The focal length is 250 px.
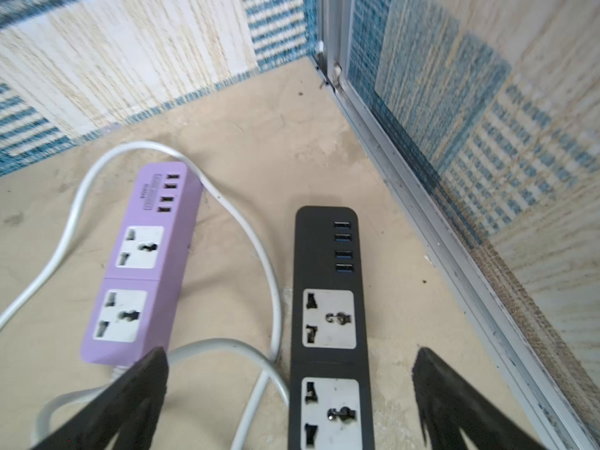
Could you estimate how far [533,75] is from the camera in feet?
0.489

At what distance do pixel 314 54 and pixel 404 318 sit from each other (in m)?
0.315

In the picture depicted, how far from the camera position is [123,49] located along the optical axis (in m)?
0.259

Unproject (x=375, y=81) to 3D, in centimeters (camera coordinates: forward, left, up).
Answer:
(30.1, -8.8, 15.8)

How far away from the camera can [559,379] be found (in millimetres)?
210

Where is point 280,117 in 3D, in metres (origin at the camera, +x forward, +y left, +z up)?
(0.284, 0.022, 0.114)

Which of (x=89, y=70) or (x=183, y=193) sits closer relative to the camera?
(x=183, y=193)

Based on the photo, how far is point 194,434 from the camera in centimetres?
17.9

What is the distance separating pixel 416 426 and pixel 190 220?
0.231 metres

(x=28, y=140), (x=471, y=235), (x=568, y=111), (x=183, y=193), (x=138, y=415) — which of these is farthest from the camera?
(x=28, y=140)

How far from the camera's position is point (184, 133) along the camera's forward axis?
28.8 centimetres

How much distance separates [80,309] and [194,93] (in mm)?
260

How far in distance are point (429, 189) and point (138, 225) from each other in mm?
288

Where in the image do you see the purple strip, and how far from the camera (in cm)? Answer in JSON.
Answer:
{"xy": [141, 264], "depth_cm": 19.7}

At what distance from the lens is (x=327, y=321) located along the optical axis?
17.0 cm

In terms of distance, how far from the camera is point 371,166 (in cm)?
25.0

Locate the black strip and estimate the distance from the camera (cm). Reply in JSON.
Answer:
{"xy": [329, 311], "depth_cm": 17.2}

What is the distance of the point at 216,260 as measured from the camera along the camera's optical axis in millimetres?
226

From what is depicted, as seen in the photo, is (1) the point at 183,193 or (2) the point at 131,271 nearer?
(2) the point at 131,271
